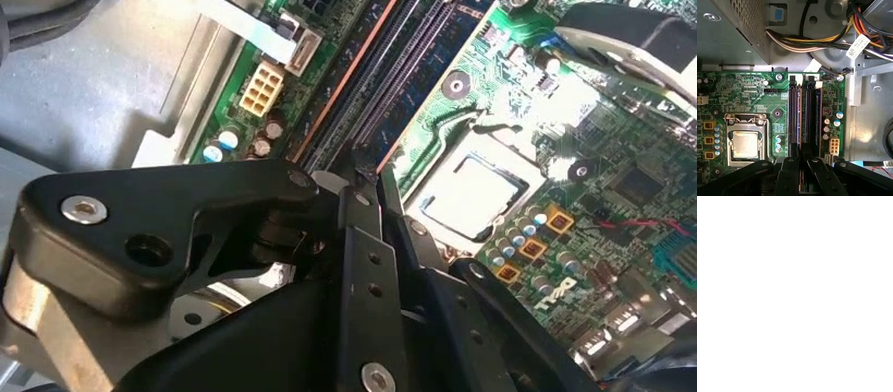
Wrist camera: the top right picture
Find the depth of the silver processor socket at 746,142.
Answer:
around 0.194 metres
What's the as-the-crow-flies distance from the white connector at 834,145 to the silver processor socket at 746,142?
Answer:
around 0.104 metres
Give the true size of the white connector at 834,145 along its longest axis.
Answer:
around 0.021 metres
